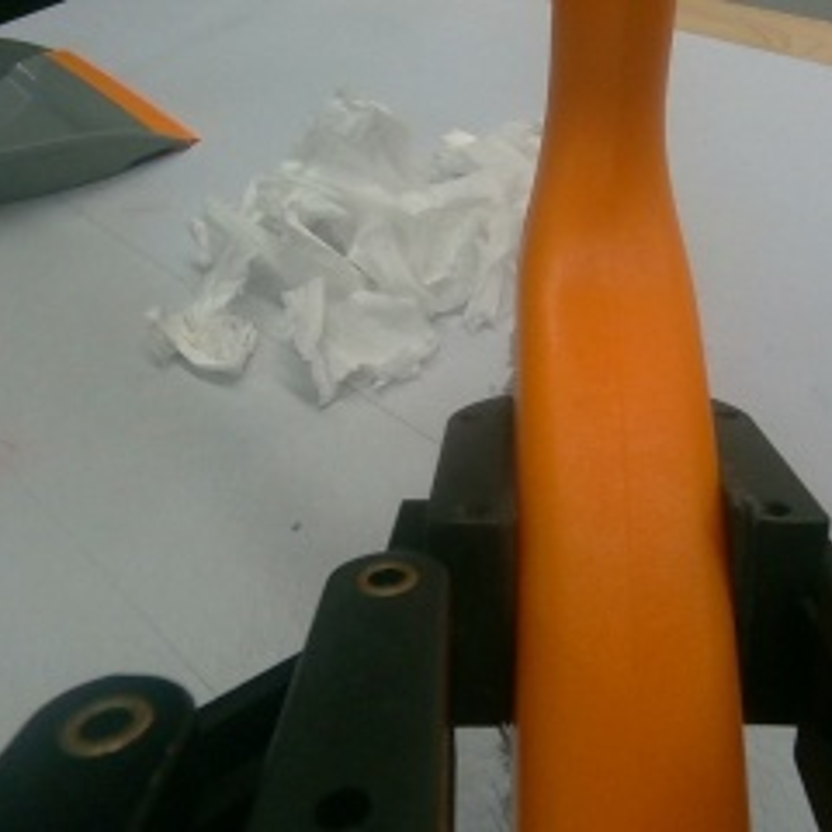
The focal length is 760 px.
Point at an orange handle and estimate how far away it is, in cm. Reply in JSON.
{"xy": [632, 760], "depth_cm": 6.9}
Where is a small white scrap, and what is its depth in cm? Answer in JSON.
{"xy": [365, 237], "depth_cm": 27.3}
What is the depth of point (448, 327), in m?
0.269
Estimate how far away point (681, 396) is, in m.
0.088
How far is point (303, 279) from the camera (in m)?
0.270
